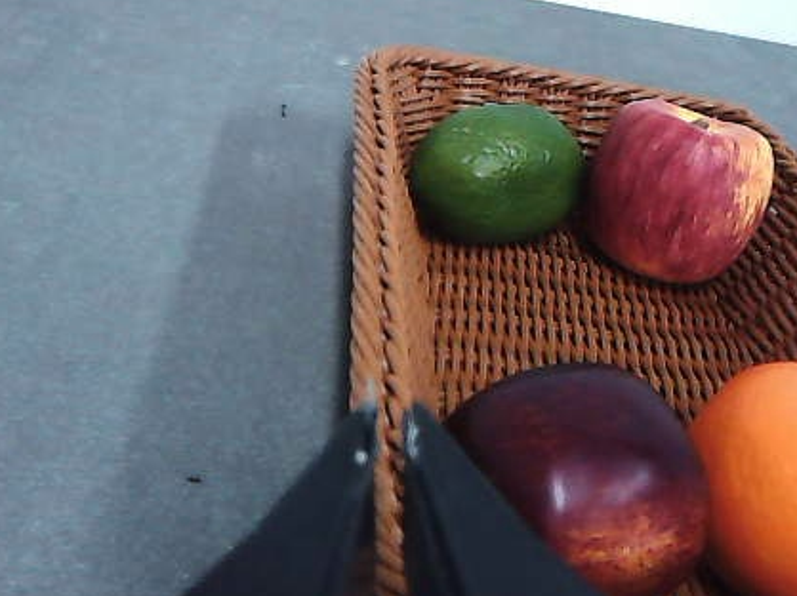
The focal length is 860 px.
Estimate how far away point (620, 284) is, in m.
0.36
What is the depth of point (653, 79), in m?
0.62
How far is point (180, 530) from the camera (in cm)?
24.0
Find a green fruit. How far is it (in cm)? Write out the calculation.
Position in the image: (498, 170)
Endpoints: (497, 103), (497, 242)
Size in the image = 242 - 103 = 139 px
Real size ≈ 5.7 cm
Depth = focal length × real size / size in the image = 860 × 5.7 / 139 = 35.3 cm
